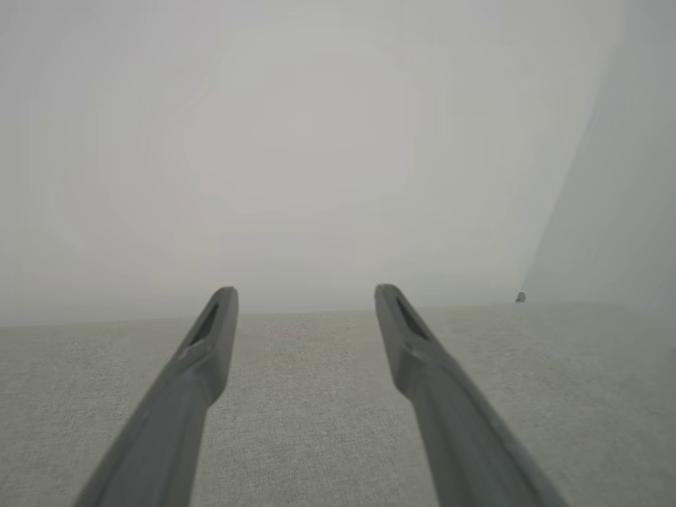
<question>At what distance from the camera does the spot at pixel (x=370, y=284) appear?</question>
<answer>Seen from the camera, the spot at pixel (x=370, y=284) lies at a depth of 61.8 cm.</answer>
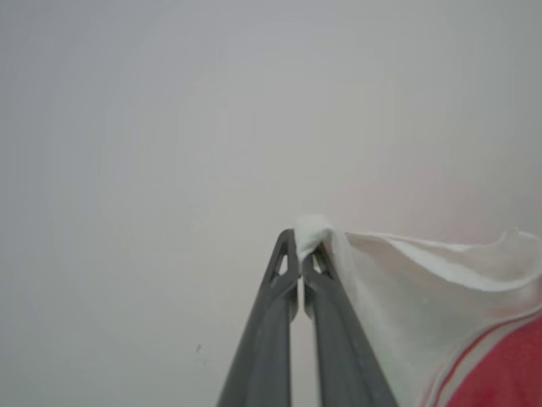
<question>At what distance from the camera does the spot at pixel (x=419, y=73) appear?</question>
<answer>Seen from the camera, the spot at pixel (x=419, y=73) lies at a depth of 34.2 cm.</answer>
